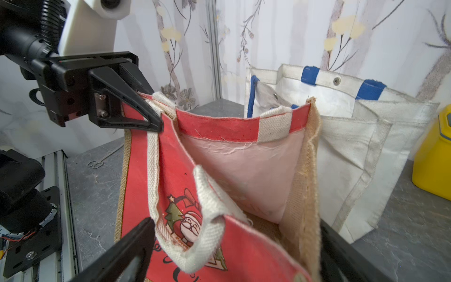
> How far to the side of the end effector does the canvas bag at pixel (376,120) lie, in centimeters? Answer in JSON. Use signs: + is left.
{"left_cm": -15.1}
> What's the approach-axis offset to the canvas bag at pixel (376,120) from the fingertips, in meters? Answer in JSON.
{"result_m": 0.092}
